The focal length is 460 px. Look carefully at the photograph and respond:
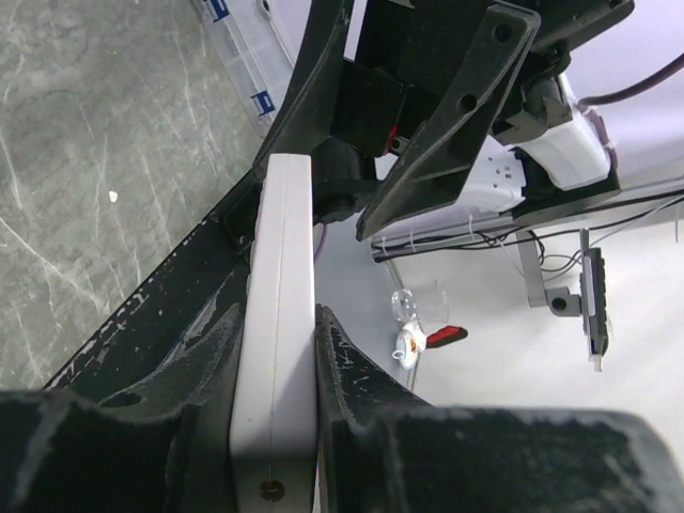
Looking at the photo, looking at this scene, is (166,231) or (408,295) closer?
(166,231)

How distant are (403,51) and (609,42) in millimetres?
542

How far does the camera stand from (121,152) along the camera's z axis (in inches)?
15.45

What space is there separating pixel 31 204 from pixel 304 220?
0.26m

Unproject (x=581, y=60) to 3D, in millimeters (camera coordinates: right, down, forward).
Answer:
(332, -273, 667)

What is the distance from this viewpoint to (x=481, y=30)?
21.5 centimetres

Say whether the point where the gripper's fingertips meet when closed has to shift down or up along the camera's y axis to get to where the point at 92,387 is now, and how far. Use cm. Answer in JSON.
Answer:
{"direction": "down", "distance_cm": 7.9}

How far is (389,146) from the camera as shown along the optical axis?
11.51 inches

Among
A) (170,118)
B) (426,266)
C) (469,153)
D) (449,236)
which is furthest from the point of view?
(426,266)

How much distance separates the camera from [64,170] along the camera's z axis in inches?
13.34

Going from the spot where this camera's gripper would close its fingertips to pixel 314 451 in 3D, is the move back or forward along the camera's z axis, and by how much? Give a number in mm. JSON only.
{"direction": "back", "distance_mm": 116}

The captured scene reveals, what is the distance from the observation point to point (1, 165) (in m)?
0.30

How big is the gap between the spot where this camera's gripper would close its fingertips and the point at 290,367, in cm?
5.7

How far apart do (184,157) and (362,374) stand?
0.43 m

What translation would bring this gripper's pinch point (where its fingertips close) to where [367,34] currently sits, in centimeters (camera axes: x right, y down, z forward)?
(3.3, -14.6, 12.0)

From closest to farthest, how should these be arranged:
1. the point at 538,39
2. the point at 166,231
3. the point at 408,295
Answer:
the point at 538,39 → the point at 166,231 → the point at 408,295

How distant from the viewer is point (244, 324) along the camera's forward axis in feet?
0.39

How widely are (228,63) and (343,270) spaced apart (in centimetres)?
35.9

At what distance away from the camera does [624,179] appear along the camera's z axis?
30.48 inches

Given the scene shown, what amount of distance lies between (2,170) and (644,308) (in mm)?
1208

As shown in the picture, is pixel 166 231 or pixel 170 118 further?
pixel 170 118

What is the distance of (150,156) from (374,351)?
523 mm

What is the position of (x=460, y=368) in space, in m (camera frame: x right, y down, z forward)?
(0.331, 0.316, 1.333)

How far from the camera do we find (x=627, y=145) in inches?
29.19

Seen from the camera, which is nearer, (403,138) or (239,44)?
(403,138)

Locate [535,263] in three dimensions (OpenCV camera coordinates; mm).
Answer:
(343, 13, 851)

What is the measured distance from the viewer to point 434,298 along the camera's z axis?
3.099 feet
